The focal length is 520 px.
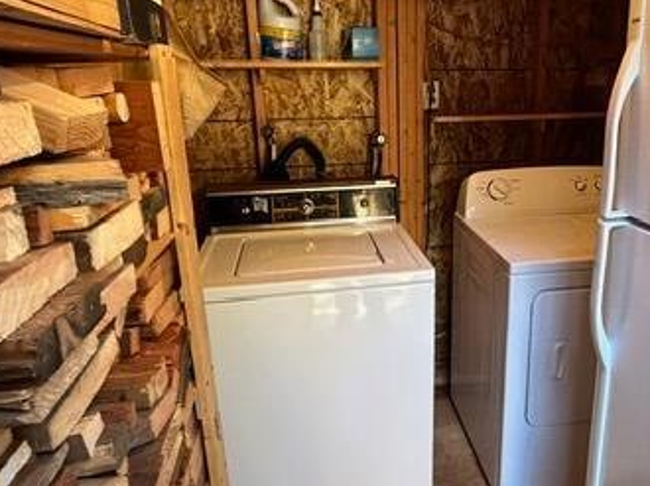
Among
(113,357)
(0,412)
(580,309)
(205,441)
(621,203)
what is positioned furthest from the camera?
(580,309)

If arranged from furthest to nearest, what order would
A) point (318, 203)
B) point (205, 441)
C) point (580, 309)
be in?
point (318, 203) > point (580, 309) > point (205, 441)

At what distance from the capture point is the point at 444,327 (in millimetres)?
2525

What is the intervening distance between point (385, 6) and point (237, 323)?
1.42 metres

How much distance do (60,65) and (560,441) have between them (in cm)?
187

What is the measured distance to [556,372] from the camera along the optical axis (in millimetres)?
1712

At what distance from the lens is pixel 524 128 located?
92.0 inches

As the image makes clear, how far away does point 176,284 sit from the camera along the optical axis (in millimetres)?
1201

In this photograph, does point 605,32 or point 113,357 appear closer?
point 113,357

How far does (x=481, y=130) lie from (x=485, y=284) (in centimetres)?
82

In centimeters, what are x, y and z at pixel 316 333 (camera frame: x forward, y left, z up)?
(165, 1, -28)

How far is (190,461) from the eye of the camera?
1.18m

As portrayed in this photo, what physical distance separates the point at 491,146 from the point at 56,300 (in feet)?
6.79

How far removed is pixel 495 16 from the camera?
2162 millimetres

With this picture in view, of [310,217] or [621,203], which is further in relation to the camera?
[310,217]

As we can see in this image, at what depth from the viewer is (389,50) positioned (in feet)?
7.07

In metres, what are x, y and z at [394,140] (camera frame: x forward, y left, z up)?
(2.27, -0.33, 0.47)

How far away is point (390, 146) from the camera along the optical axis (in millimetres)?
2281

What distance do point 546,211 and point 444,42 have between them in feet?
2.87

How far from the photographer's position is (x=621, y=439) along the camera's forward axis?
112 cm

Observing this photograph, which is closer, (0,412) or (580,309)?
(0,412)

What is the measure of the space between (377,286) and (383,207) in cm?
60

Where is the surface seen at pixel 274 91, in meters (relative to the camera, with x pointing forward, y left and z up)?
(2.25, 0.19, 0.66)
